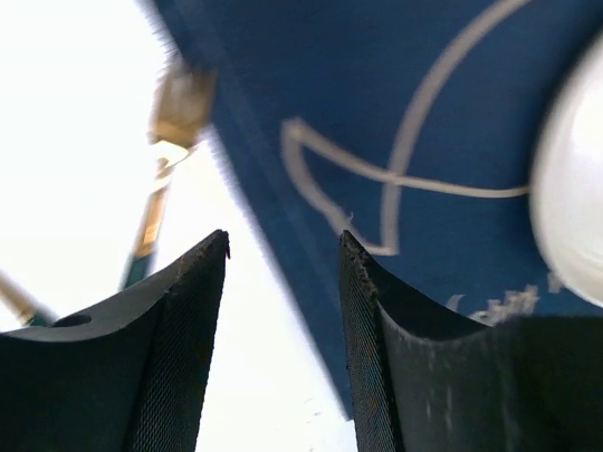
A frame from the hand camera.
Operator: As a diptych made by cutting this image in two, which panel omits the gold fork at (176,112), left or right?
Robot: right
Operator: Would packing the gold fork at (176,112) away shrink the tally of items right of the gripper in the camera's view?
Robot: no
